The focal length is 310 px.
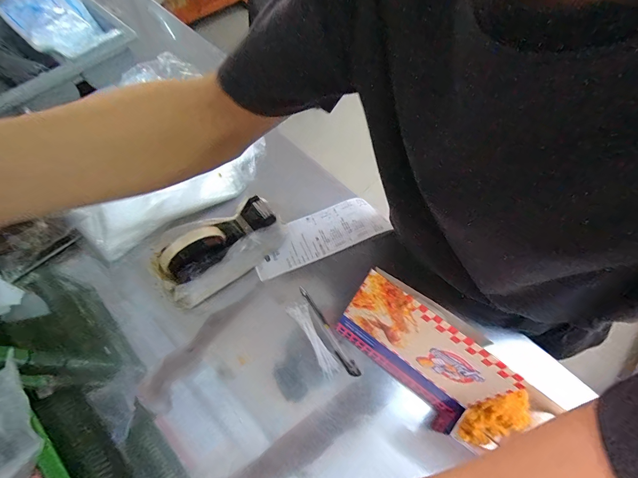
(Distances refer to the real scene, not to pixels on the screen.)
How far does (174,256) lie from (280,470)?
1.526 ft

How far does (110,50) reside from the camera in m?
0.536

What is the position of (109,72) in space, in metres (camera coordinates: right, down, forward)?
(-0.383, -0.303, 0.562)

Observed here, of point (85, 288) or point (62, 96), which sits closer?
point (62, 96)

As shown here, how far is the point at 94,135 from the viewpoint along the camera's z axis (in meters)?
0.226

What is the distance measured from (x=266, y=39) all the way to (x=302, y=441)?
2.195 ft

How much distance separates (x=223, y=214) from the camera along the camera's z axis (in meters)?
0.517

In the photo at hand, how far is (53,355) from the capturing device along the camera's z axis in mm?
457

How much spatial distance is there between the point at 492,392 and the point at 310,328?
224mm

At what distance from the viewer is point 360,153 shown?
53.2 centimetres

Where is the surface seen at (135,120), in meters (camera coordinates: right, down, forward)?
(-0.148, -0.095, 0.248)

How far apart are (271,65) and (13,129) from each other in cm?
18.2

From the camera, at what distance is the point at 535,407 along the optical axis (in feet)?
1.223

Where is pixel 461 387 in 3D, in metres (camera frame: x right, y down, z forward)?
(0.157, 0.164, 0.341)

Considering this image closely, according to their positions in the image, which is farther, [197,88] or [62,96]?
[62,96]

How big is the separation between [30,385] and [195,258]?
0.253 meters

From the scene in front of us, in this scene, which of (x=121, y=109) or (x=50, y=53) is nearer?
(x=121, y=109)

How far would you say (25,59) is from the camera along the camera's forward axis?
52.1 cm

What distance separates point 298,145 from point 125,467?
1.771 feet

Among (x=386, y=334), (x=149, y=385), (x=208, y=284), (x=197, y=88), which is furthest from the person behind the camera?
(x=149, y=385)

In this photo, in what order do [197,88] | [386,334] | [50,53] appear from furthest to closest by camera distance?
1. [50,53]
2. [386,334]
3. [197,88]

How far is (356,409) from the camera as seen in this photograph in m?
0.652

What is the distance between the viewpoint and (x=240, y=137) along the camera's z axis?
0.980 feet
